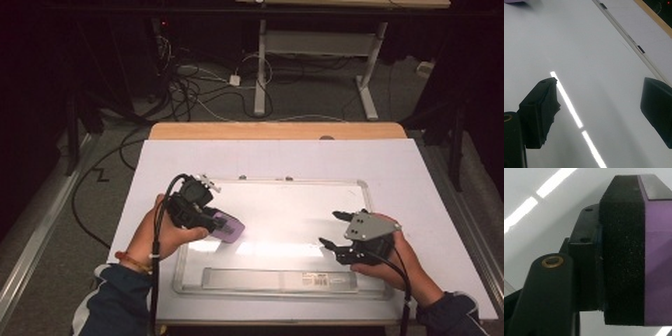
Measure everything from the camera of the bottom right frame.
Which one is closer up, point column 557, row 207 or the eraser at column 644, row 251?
eraser at column 644, row 251
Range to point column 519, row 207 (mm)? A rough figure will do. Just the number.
197
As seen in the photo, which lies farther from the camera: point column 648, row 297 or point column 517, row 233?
point column 517, row 233
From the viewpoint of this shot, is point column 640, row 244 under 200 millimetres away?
yes
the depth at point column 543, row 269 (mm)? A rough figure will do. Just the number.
77
